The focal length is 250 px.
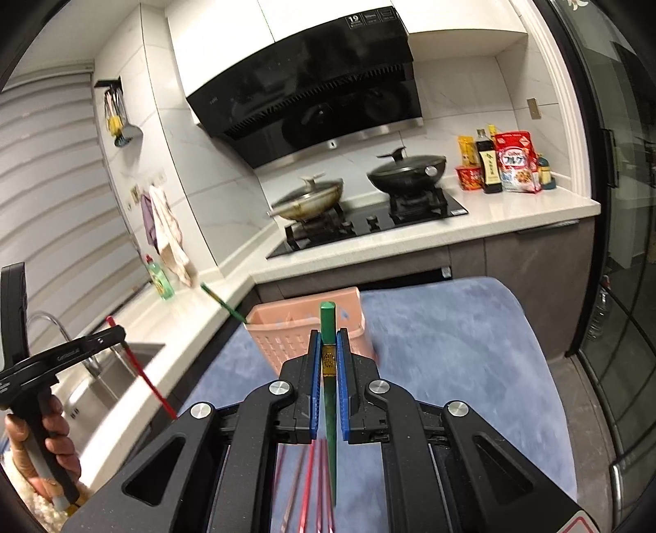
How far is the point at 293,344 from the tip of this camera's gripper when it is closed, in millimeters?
265

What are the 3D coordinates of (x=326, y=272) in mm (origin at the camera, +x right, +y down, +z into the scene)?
(-11, -11, 830)

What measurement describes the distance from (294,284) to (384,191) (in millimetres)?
485

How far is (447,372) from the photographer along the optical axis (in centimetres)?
35.2

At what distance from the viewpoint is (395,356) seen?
1.392 ft

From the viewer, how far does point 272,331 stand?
0.374 m

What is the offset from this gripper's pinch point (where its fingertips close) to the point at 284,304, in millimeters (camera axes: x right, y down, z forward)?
(-78, 12, 295)

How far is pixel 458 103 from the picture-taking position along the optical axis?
903 millimetres

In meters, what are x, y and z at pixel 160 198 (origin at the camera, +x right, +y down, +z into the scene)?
(-0.666, -0.305, 0.804)

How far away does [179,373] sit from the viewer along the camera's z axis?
51.6 centimetres

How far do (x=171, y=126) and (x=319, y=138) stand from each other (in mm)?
668

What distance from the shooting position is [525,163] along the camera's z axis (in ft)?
2.288

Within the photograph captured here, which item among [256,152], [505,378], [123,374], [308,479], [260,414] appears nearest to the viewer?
[260,414]

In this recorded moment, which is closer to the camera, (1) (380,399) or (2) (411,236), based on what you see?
(1) (380,399)

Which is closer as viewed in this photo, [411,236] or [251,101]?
[411,236]

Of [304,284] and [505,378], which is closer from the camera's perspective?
[505,378]

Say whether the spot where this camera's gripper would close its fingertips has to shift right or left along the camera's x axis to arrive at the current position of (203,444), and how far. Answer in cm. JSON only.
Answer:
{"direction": "left", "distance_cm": 3.3}

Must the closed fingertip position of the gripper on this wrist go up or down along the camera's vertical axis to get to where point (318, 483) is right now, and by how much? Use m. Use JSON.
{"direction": "down", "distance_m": 0.238}

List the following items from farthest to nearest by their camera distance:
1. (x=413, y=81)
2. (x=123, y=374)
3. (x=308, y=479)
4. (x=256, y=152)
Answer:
(x=256, y=152) > (x=413, y=81) > (x=123, y=374) > (x=308, y=479)

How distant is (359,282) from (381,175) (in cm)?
39.0

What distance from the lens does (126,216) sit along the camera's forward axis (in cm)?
91.2

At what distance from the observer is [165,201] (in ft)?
2.677

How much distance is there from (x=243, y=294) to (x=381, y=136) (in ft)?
3.113

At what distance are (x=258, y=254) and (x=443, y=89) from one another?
3.876 feet

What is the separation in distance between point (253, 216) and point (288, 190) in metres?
0.246

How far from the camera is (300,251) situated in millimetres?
916

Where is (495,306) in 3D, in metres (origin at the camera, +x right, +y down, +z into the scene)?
(0.332, 0.062, 0.431)
